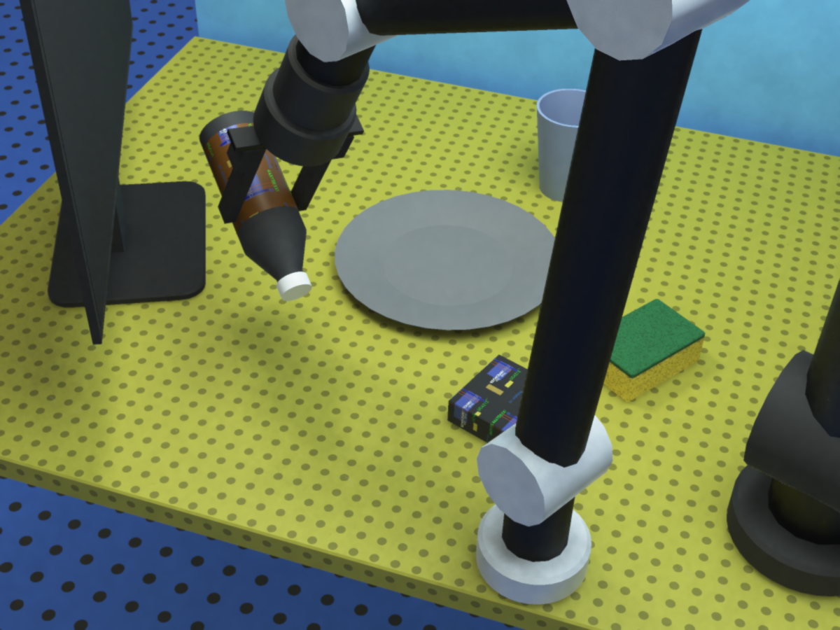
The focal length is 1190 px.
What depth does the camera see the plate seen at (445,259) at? 4.4 ft
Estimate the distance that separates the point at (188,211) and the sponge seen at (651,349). 1.9 ft
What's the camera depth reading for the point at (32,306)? 4.2 ft
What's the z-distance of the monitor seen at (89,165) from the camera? 3.5 ft
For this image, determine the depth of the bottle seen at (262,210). 3.6 ft
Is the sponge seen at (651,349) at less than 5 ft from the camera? yes
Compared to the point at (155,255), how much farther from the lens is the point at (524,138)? 0.7 ft
